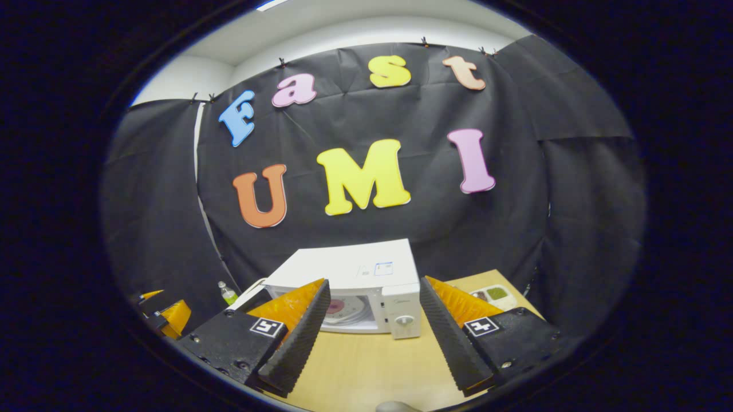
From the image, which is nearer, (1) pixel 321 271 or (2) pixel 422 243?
(1) pixel 321 271

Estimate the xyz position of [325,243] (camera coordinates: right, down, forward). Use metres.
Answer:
(-0.184, 0.166, 0.788)

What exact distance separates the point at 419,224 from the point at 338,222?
0.344 m

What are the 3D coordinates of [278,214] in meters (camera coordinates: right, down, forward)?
(-0.411, 0.019, 0.783)

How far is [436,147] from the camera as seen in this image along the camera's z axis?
695 mm

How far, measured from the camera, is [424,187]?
0.723 m

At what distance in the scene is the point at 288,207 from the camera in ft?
2.537

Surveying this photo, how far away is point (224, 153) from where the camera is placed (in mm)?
743

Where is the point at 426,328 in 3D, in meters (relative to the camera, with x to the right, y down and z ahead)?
(0.182, 0.409, 0.428)

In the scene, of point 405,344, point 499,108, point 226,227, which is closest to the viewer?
point 405,344

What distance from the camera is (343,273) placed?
18.94 inches

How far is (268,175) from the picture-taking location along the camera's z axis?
752 millimetres

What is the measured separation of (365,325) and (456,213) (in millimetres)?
607

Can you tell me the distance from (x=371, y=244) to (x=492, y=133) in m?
0.781

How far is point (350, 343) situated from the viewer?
0.412 meters

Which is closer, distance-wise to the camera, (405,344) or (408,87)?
(405,344)

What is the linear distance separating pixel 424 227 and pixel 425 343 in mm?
521

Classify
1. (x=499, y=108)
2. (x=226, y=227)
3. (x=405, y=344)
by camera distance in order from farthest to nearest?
1. (x=226, y=227)
2. (x=499, y=108)
3. (x=405, y=344)

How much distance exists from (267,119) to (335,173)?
1.588ft

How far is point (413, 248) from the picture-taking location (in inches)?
30.50

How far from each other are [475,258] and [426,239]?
0.294 metres

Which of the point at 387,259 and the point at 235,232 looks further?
the point at 235,232

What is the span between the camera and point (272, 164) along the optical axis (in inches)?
29.24
